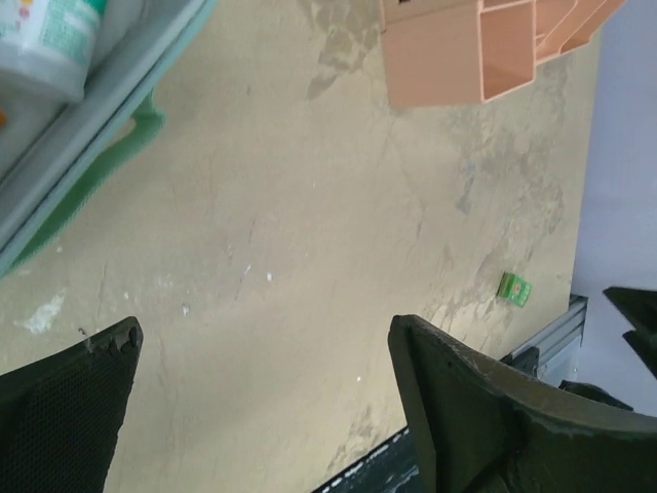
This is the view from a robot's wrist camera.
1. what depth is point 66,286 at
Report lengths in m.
I'd estimate 0.242 metres.
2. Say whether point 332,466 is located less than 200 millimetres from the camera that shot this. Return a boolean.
false
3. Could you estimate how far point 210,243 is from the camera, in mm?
302 millimetres.
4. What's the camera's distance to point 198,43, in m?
I'd estimate 0.270 metres.
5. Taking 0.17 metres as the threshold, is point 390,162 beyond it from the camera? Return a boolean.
true
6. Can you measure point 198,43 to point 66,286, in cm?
Around 16.7 centimetres, point to point.
